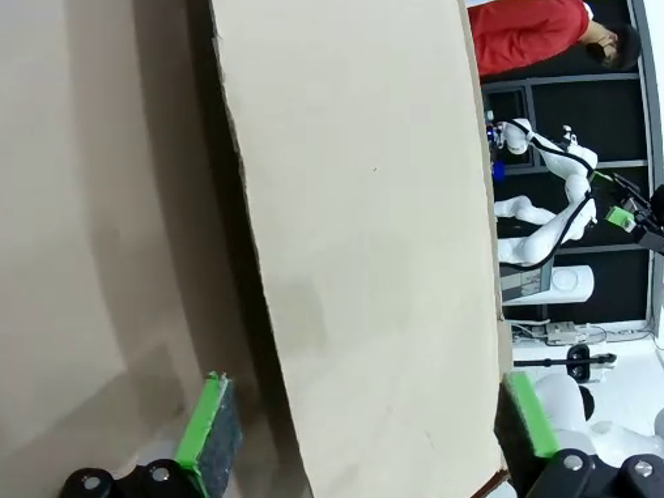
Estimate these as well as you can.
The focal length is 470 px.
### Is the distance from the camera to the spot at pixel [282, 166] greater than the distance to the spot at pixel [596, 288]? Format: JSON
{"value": false}

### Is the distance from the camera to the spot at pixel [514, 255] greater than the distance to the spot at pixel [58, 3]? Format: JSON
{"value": true}

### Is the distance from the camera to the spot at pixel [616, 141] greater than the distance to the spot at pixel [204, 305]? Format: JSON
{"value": true}

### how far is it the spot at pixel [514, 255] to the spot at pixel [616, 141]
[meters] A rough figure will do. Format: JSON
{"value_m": 2.9}

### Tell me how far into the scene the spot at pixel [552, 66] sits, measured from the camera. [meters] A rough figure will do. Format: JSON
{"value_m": 3.8}

